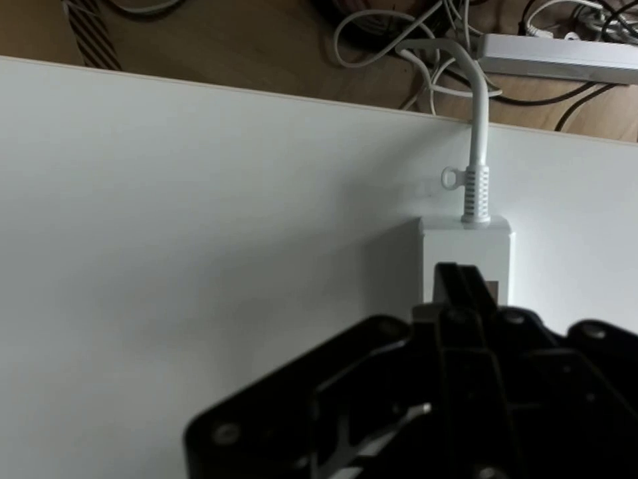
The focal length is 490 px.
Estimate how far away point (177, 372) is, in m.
0.338
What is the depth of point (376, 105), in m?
1.030
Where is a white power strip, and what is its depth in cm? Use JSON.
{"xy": [583, 60], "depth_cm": 87.7}
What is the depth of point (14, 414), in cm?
36.3
